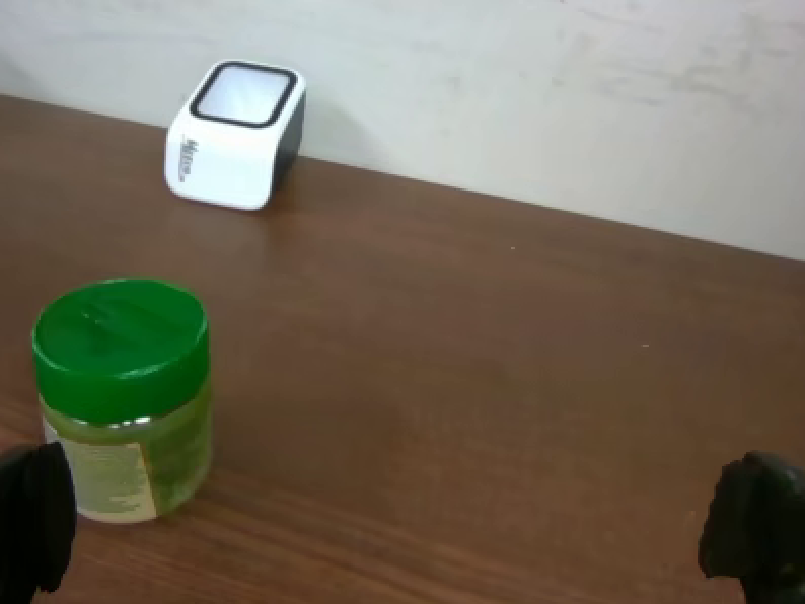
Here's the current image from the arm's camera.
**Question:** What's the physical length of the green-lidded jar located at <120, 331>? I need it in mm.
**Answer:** 100

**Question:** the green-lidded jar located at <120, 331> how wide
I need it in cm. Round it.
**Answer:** 6

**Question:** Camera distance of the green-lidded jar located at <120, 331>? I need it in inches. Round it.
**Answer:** 10

